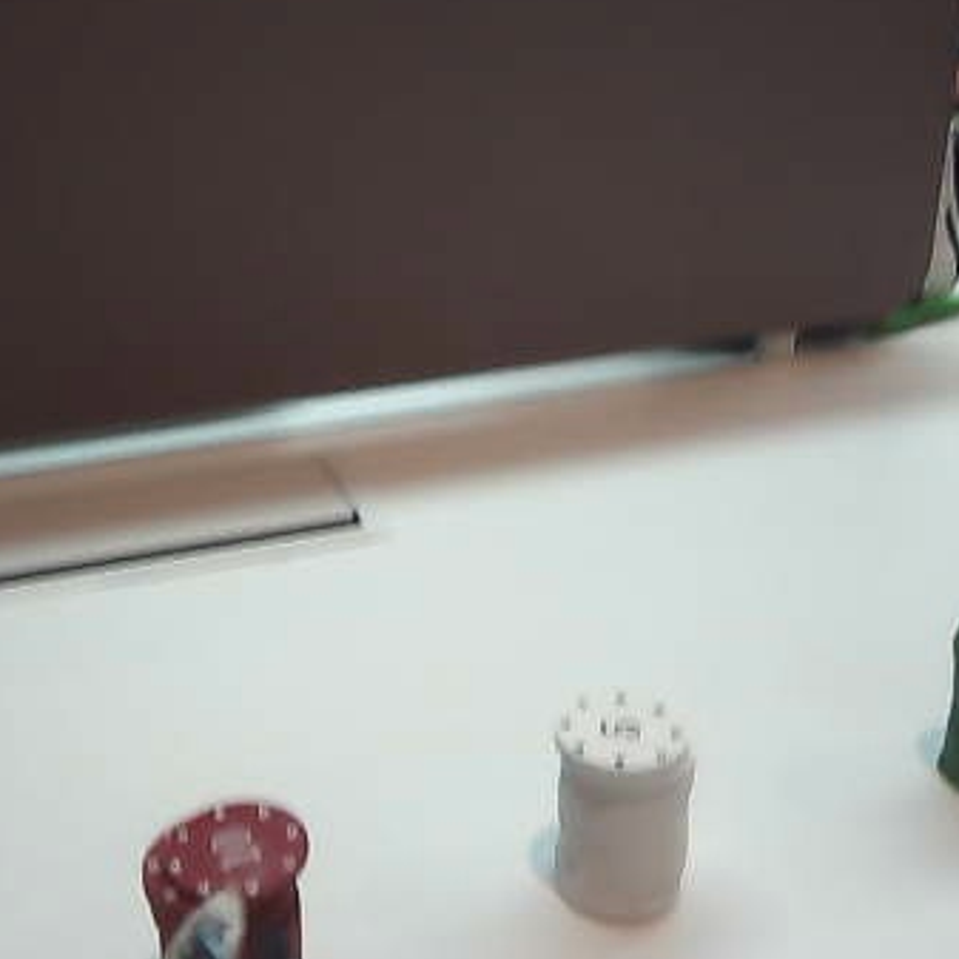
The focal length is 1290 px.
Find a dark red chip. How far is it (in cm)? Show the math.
Position in the image: (240, 843)
Opposite edges: (143, 871), (293, 880)
Apparent size = sqrt((293 - 143)^2 + (880 - 871)^2) = 150 px
Physical size ≈ 4.1 cm
Distance = focal length * physical size / apparent size = 1290 * 4.1 / 150 = 35.3 cm
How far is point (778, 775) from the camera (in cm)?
44.7
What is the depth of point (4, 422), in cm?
70.5
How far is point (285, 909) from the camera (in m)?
0.340
